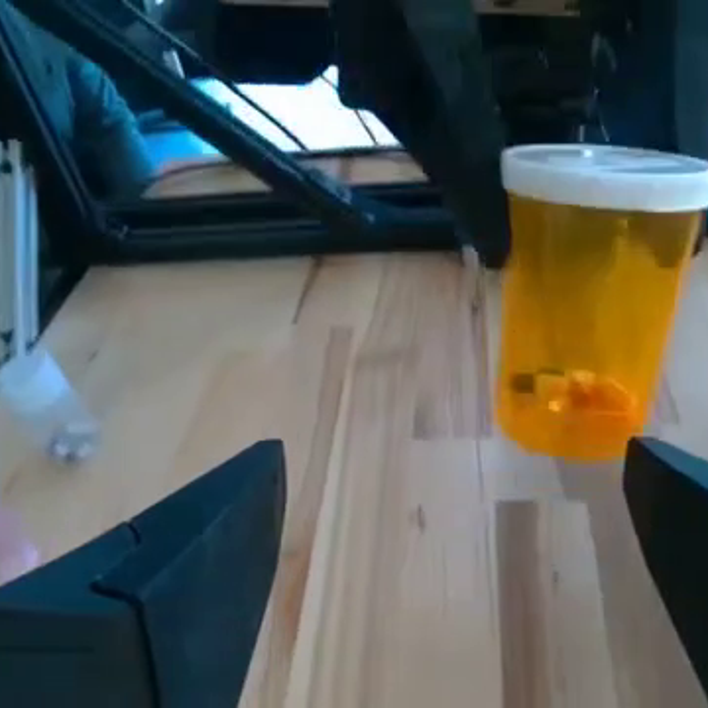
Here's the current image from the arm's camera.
You're trying to reach the bottle @ (x=30, y=384). Move left or right? Answer: Left.
Compute the x-y correction (end-effector frame, no approach) needed to point the gripper at the white cap @ (x=581, y=176). (in metres) Answer: Right: 0.023 m and up: 0.045 m.
Determine if the end effector, advanced 0.4 m along its pointing direction, would still be short of the bottle @ (x=30, y=384). Answer: Nope.
